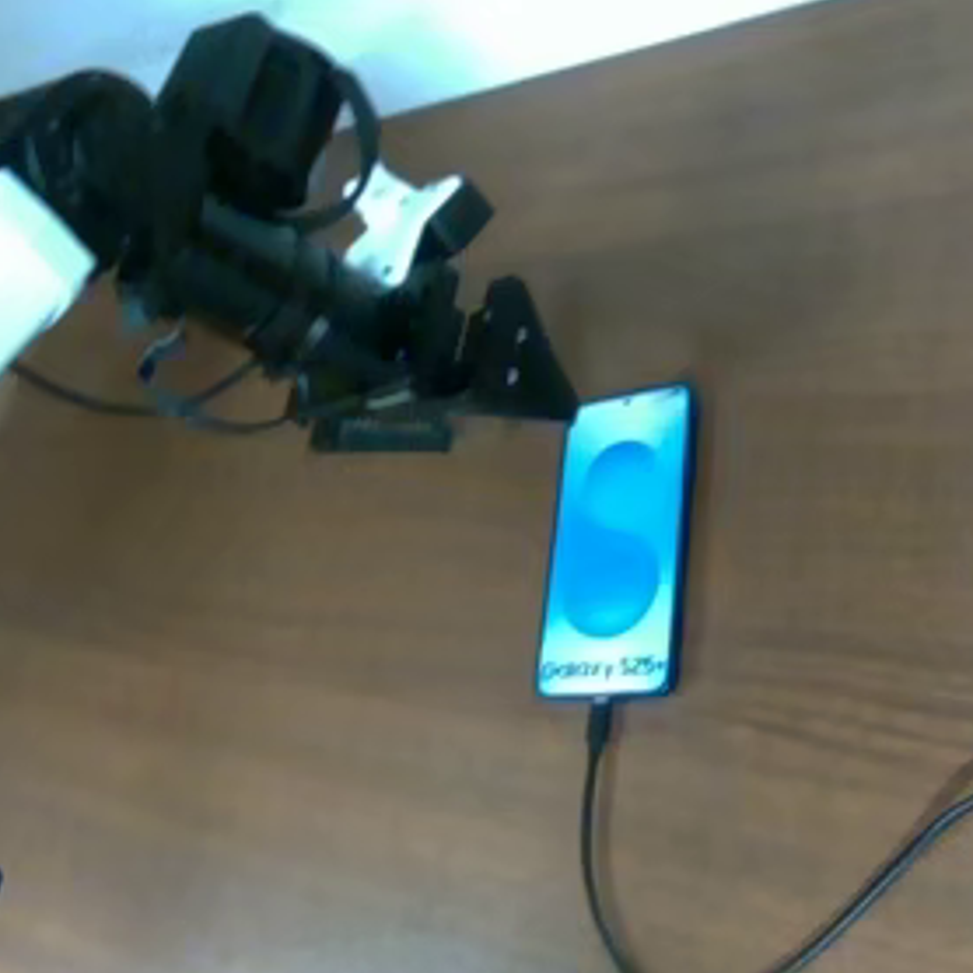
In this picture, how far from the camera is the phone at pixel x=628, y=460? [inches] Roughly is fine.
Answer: 23 inches.
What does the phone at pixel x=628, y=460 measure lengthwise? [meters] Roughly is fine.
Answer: 0.15 meters.
